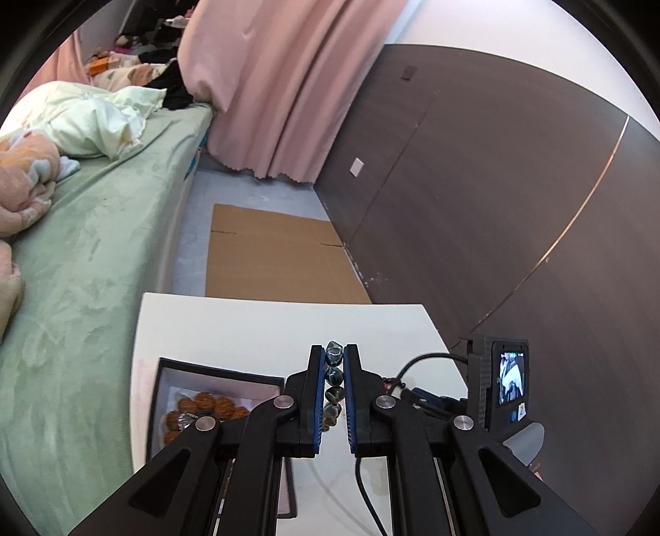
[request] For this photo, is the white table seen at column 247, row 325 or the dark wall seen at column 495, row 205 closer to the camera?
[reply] the white table
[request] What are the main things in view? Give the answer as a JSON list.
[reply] ["bed", "bedding", "pink curtain", "flat brown sheet on the floor", "dark wall", "white table", "dark-edged tray", "brown beads", "shiny grey beads", "black gripper", "small device with a screen", "black cable"]
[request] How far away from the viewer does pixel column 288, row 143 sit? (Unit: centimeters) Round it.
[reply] approximately 129 cm
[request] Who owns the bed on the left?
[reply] Can't tell from the photo
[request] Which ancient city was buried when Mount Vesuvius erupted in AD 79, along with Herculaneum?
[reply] Pompeii
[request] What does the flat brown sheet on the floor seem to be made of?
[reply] Cardboard
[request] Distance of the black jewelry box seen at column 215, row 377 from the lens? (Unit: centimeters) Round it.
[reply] approximately 17 cm
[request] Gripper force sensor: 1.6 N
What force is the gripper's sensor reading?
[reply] The gripper's force sensor reads 1.6 N.
